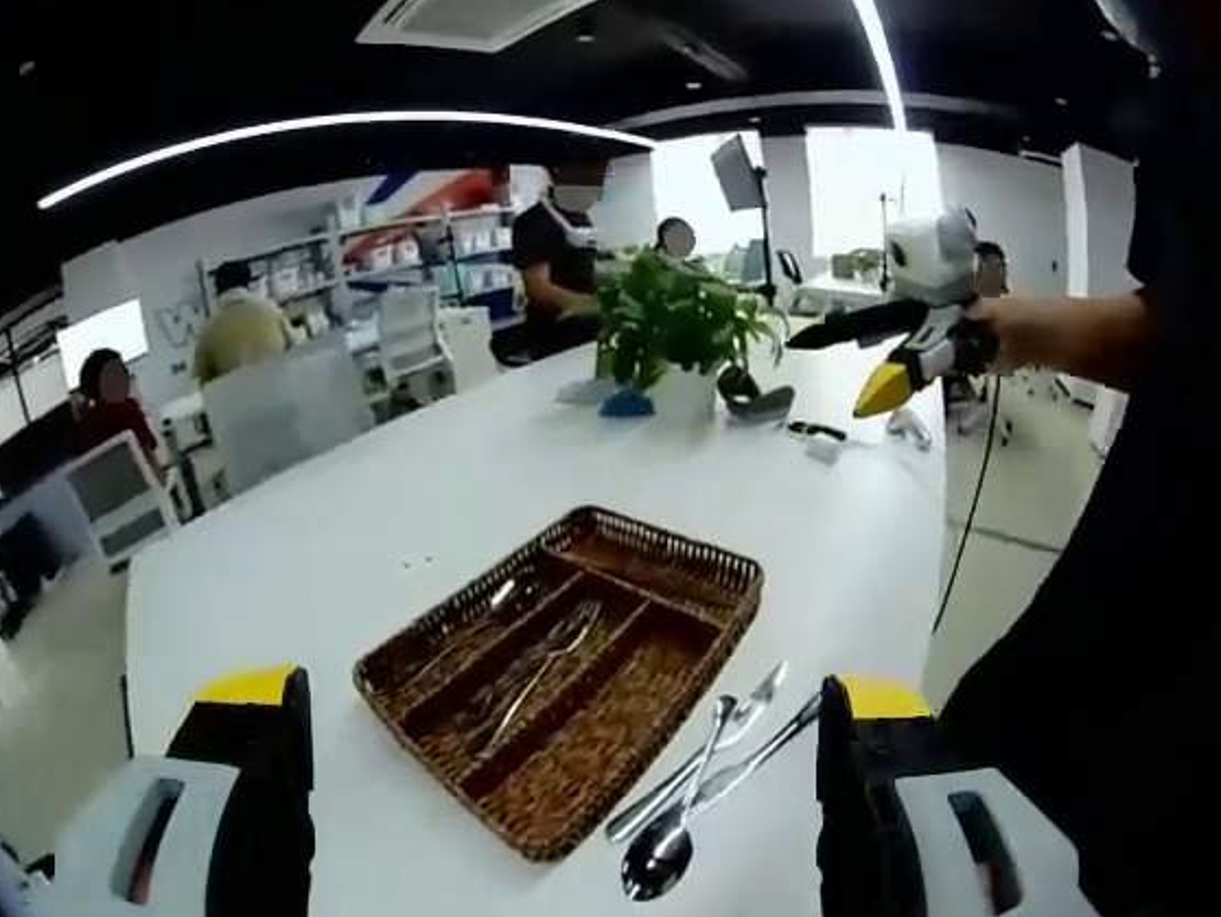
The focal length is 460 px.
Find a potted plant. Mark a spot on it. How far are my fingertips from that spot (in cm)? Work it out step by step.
Where the fingertips would meet: pixel (562, 632), depth ≈ 12.4 cm
Potted plant: pixel (672, 324), depth ≈ 76.1 cm
Forward = object depth − fingertip depth = 76.1 − 12.4 = 63.7 cm
Right of the fingertips ≈ 17.6 cm
Down from the fingertips ≈ -27.2 cm
Straight-line distance = √(forward² + right² + down²) = √(63.7² + 17.6² + (-27.2)²) = 71.5 cm
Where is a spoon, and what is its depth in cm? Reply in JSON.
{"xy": [624, 826], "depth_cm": 26.3}
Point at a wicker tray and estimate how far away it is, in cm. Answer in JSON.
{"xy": [644, 675], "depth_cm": 38.9}
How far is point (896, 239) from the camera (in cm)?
26.6
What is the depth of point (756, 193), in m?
1.697
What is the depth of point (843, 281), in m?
3.109
